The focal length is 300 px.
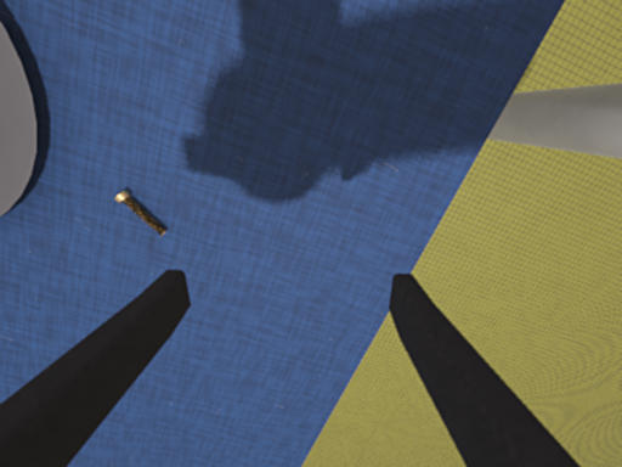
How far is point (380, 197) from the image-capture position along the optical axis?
26.2 centimetres

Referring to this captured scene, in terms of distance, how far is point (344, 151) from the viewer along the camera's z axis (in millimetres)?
247

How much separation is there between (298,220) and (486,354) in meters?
1.383

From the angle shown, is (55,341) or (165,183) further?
(55,341)

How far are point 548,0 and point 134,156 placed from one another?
32.9 centimetres

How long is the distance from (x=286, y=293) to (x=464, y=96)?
229mm

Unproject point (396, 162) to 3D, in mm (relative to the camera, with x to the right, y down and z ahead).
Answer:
(72, -59, 251)

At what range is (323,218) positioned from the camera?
0.879ft

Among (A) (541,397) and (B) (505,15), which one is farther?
(A) (541,397)

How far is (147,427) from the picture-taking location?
0.365m

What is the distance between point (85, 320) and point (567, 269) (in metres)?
1.467

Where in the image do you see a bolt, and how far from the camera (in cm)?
(139,211), 25.3 cm

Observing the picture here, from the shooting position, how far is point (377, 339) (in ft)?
4.099

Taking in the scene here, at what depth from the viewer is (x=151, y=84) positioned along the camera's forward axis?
22.6cm

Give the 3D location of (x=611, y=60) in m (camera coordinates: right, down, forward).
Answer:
(0.881, -0.507, 0.877)

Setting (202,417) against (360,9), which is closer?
(360,9)

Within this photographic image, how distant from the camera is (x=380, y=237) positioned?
0.906ft

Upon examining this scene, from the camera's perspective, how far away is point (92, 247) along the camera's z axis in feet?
0.901
